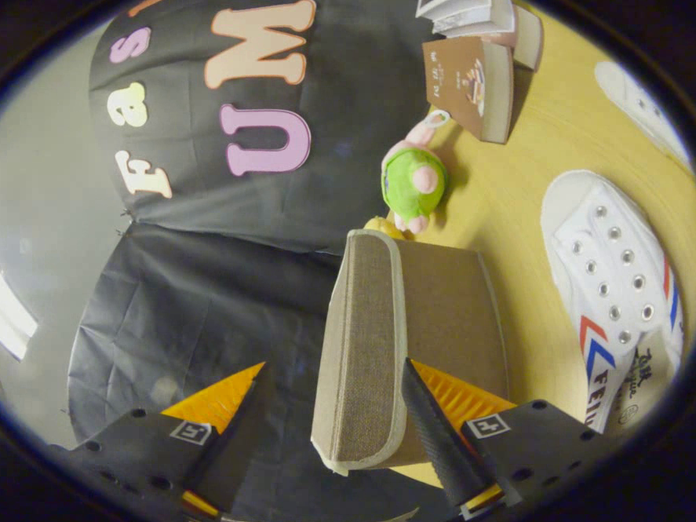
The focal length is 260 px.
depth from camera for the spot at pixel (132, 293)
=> 82.0 cm
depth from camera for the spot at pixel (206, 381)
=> 68.6 cm
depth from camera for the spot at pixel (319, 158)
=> 77.1 cm
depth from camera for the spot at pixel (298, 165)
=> 79.7 cm
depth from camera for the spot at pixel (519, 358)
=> 20.6 cm
